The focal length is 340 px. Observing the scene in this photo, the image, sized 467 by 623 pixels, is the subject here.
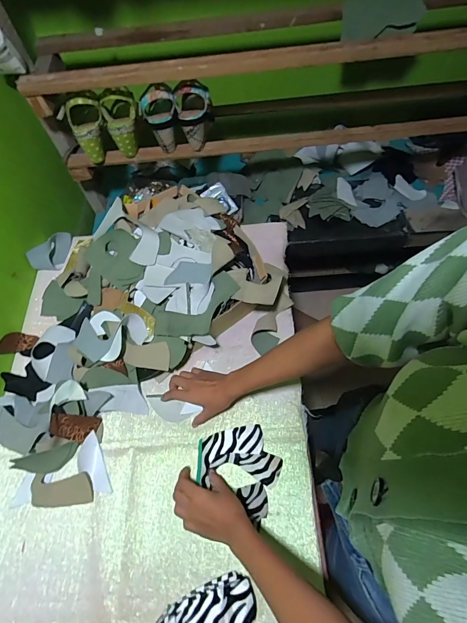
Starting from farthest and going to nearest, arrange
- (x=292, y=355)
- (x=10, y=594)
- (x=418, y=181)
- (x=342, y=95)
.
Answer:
1. (x=418, y=181)
2. (x=342, y=95)
3. (x=10, y=594)
4. (x=292, y=355)

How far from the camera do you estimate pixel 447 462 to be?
0.245 m

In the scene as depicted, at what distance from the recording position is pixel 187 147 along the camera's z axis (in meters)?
0.839

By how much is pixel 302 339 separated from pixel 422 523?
27.1 cm

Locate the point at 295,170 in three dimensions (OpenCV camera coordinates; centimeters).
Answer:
(19.7, -44.8, 105.7)

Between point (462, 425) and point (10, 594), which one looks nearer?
point (462, 425)

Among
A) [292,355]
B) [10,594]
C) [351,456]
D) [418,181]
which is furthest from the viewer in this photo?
[418,181]

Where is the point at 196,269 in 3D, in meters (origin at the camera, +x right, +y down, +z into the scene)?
(-0.075, -0.087, 0.681)

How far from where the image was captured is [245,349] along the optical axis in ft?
2.372

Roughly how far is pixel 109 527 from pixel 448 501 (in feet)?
1.842

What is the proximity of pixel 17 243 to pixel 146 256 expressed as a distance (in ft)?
1.080

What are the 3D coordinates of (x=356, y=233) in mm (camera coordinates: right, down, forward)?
(363, -231, 998)

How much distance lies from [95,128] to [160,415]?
65.8 centimetres

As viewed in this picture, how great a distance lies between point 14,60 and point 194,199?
45.5 centimetres

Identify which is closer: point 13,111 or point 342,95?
point 13,111

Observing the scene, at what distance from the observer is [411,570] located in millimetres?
239

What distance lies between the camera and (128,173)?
3.862 feet

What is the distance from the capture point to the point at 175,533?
58.7 centimetres

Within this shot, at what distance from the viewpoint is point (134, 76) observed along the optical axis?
0.672 metres

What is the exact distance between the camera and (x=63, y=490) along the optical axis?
2.013 ft

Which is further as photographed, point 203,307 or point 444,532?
point 203,307

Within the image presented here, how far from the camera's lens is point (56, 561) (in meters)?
0.581

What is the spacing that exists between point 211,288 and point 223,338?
0.127 metres
